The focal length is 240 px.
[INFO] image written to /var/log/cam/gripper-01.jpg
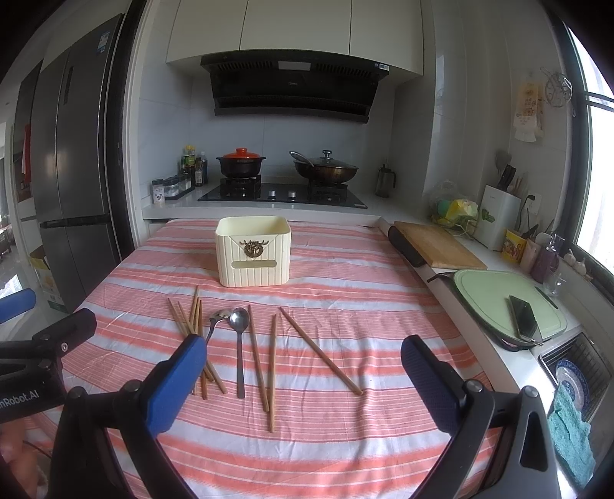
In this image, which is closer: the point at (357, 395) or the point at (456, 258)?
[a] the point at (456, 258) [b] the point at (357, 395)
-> [b] the point at (357, 395)
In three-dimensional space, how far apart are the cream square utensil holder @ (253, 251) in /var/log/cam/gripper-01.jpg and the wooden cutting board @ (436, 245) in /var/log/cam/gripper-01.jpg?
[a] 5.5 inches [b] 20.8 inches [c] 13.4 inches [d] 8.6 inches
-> [b] 20.8 inches
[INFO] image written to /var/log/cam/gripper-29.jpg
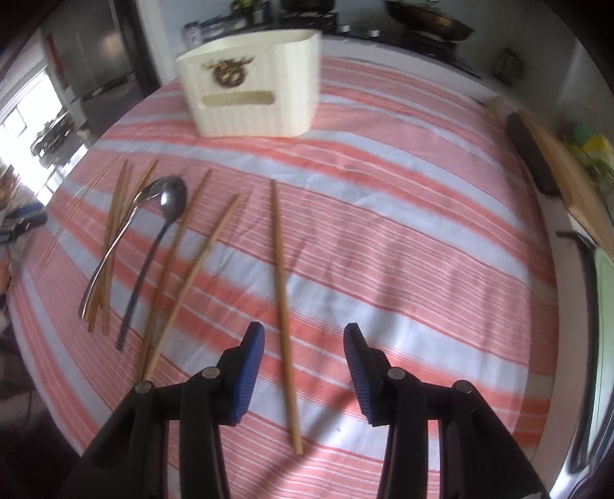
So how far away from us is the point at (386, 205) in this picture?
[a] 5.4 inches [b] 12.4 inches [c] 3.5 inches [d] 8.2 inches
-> [d] 8.2 inches
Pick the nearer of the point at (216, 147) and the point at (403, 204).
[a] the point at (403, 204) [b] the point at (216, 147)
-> [a] the point at (403, 204)
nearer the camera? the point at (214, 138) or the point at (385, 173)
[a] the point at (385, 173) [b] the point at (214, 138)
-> [a] the point at (385, 173)
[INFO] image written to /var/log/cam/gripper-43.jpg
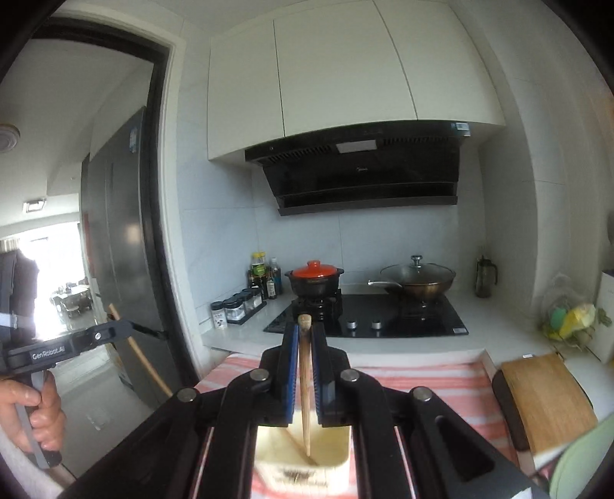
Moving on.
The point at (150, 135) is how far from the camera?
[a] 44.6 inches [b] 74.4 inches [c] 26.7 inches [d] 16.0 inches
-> [c] 26.7 inches
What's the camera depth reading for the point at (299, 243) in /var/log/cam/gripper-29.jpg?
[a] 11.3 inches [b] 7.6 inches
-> [b] 7.6 inches
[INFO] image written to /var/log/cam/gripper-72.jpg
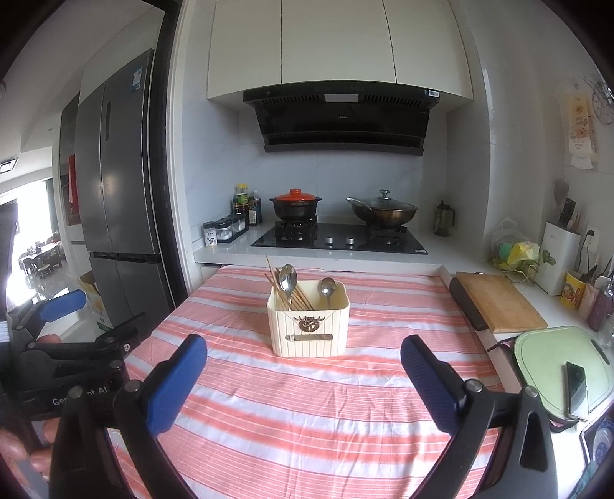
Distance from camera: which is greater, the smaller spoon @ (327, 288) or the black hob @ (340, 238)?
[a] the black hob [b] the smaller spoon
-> [a] the black hob
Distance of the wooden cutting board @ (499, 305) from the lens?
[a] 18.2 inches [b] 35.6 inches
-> [a] 18.2 inches
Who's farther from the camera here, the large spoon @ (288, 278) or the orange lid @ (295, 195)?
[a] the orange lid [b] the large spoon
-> [a] the orange lid
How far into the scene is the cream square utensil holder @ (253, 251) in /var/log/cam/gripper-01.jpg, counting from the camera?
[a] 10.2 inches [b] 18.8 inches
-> [b] 18.8 inches
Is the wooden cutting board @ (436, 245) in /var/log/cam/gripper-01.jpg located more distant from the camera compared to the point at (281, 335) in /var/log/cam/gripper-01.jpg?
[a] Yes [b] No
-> [a] Yes
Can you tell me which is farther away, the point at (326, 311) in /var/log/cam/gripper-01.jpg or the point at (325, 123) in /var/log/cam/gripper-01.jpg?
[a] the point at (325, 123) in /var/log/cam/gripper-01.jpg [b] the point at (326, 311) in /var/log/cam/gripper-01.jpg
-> [a] the point at (325, 123) in /var/log/cam/gripper-01.jpg
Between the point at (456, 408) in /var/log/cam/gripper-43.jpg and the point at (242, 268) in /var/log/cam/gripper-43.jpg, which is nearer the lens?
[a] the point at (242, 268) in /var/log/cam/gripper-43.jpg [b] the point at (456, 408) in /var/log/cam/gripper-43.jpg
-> [b] the point at (456, 408) in /var/log/cam/gripper-43.jpg
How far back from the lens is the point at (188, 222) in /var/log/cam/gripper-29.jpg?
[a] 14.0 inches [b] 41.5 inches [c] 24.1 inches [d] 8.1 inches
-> [d] 8.1 inches
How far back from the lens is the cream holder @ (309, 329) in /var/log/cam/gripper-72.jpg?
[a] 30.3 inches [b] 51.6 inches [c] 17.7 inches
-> [c] 17.7 inches
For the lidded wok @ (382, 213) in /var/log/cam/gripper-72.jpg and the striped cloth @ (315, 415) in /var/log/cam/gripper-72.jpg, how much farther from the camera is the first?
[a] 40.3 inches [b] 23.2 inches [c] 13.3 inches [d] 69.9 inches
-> [b] 23.2 inches
